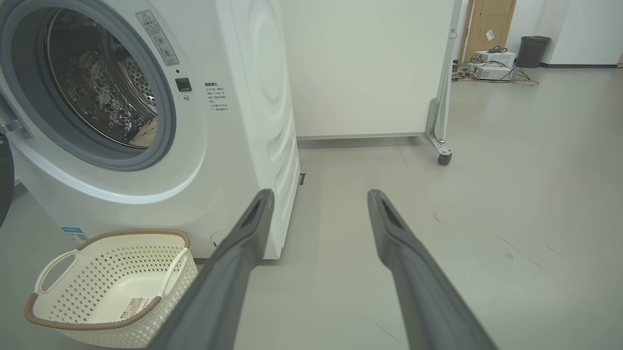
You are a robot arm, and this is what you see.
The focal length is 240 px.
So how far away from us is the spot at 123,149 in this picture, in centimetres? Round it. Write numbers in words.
Fifty-five centimetres.
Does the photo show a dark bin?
Yes.
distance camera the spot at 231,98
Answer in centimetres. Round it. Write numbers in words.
Thirty-nine centimetres.
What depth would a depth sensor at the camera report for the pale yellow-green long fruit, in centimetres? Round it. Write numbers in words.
No pale yellow-green long fruit in view.
